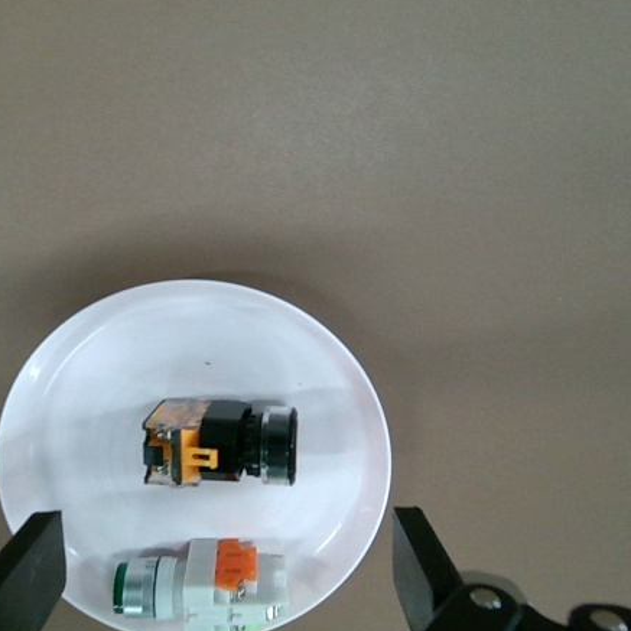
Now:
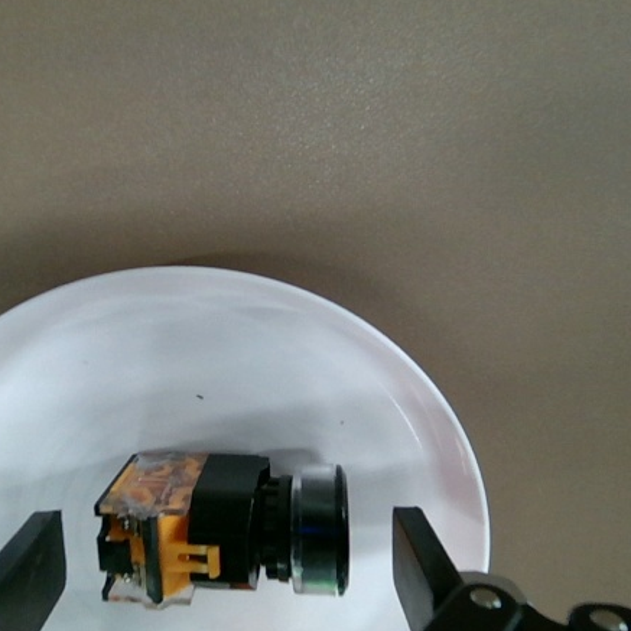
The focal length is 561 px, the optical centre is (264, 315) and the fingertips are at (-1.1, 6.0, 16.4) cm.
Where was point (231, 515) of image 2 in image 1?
[225, 432]
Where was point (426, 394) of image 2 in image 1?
[351, 365]
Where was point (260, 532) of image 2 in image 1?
[242, 443]
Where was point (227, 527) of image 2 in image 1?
[222, 439]
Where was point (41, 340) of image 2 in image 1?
[105, 325]
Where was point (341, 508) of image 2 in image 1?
[292, 431]
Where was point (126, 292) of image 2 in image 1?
[160, 295]
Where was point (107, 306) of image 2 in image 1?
[148, 304]
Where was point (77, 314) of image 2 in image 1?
[129, 308]
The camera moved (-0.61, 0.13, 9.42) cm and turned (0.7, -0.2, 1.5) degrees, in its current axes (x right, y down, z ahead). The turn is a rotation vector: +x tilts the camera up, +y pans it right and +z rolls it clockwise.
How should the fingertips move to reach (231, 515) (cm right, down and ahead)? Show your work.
In image 1: (225, 432)
Lens distortion: small
Corrected for the turn = (225, 432) rotated by (-0.7, 0.2, -1.5) degrees = (230, 440)
Disparity in y = 440 − 515 = -75 px
Pixels from centre = 440 − 315 = 125 px
Depth = (focal length × move down − pixels from centre × move ahead) ÷ disparity = (561 × 0.13 − 125 × 9.42) ÷ (-75) = (72.93 − 1177.5) ÷ (-75) = -1104.57 ÷ (-75) = 14.7 cm
Right of the camera = (x − centre x) × depth ÷ focal length = (231 − 264) × 14.7 ÷ 561 = -0.9 cm
Down from the camera = (y − centre y) × depth ÷ focal length = (515 − 315) × 14.7 ÷ 561 = 5.2 cm
From the fingertips = (right, down, depth) − fingertips = (-0.9, 5.2, 14.7) − (-1.1, 6.0, 16.4) = (0.2, -0.8, -1.7) cm
Between the fingers? yes
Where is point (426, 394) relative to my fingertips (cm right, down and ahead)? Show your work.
In image 1: (351, 365)
Lens distortion: small
Corrected for the turn = (351, 365) rotated by (-0.7, 0.2, -1.5) degrees = (354, 370)
Disparity in x = 354 − 426 = -72 px
Pixels from centre = 354 − 264 = 90 px
Depth = (focal length × move right − pixels from centre × move ahead) ÷ disparity = (561 × (-0.61) − 90 × 9.42) ÷ (-72) = (-342.21 − 847.8) ÷ (-72) = -1190.01 ÷ (-72) = 16.5 cm
Right of the camera = (x − centre x) × depth ÷ focal length = (426 − 264) × 16.5 ÷ 561 = 4.8 cm
Down from the camera = (y − centre y) × depth ÷ focal length = (394 − 315) × 16.5 ÷ 561 = 2.3 cm
From the fingertips = (right, down, depth) − fingertips = (4.8, 2.3, 16.5) − (-1.1, 6.0, 16.4) = (5.9, -3.7, 0.1) cm
Between the fingers? no
